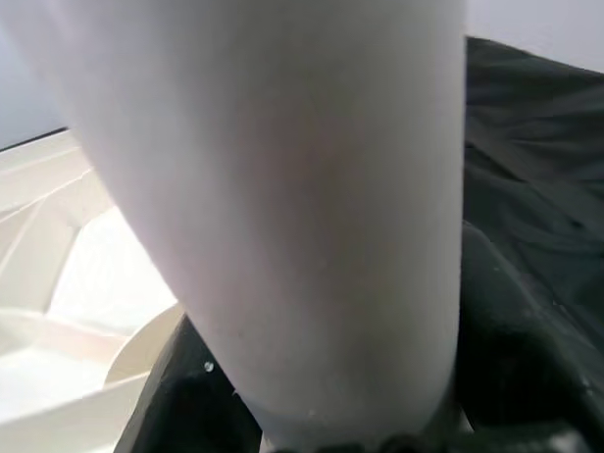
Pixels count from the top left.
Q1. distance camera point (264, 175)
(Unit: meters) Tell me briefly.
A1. That's 0.048 m.

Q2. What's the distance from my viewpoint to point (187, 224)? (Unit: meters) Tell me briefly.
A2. I'd say 0.053 m.

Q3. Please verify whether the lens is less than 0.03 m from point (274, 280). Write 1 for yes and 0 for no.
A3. 0

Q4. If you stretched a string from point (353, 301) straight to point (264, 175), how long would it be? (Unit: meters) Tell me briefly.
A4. roughly 0.024 m

